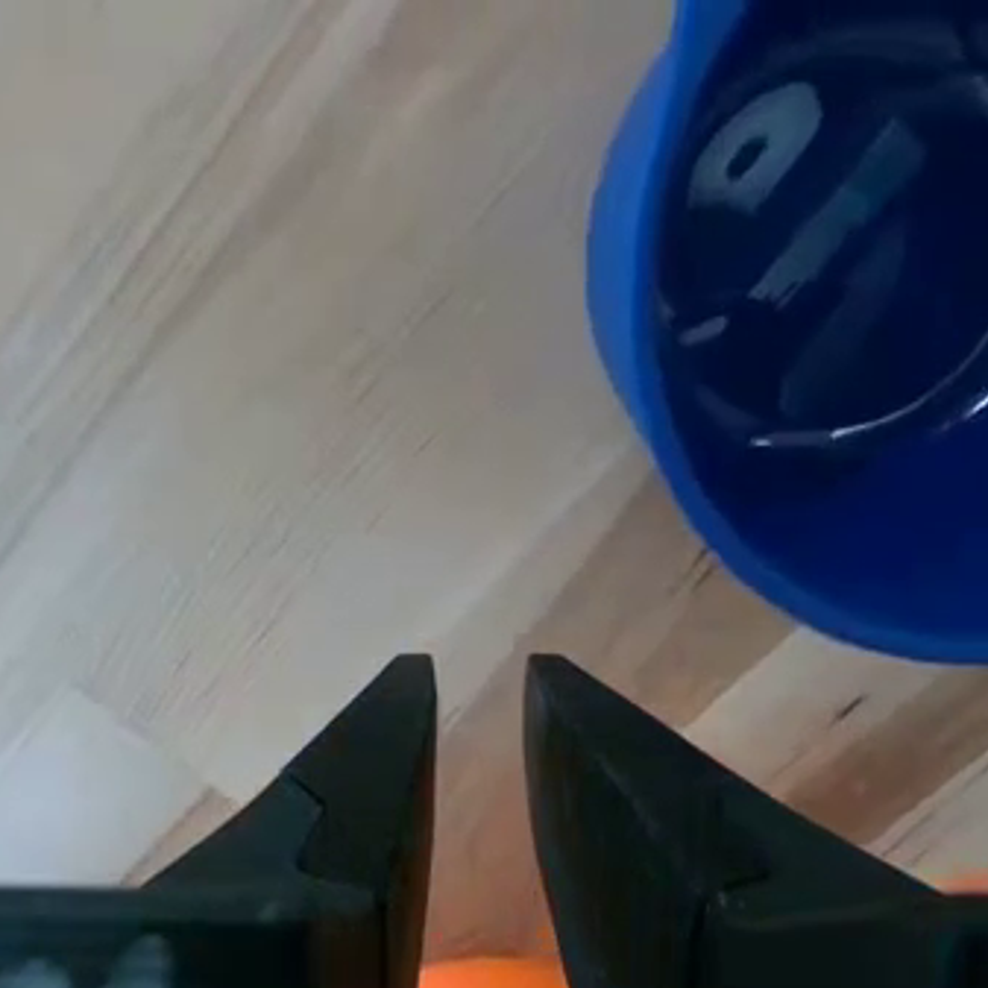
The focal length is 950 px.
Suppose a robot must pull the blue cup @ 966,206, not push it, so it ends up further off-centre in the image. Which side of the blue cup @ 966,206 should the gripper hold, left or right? right
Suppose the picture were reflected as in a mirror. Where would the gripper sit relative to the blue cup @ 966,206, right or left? right
